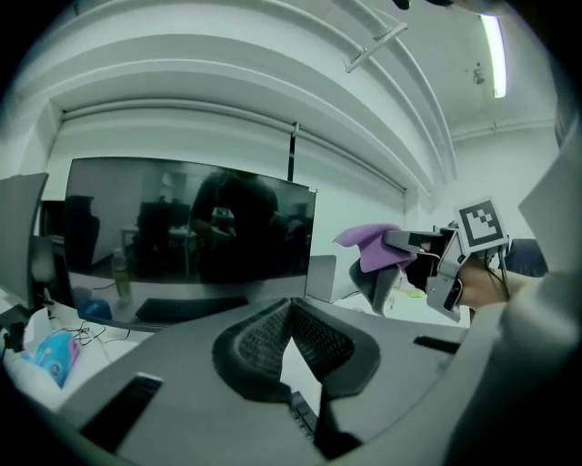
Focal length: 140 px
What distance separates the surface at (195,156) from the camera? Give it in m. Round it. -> 0.58 meters
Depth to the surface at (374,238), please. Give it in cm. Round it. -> 25 centimeters
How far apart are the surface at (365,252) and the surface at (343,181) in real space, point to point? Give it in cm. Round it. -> 94 centimeters
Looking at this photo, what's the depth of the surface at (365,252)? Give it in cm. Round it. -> 26 centimeters
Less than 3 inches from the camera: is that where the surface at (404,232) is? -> no
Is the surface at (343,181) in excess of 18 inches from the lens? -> yes
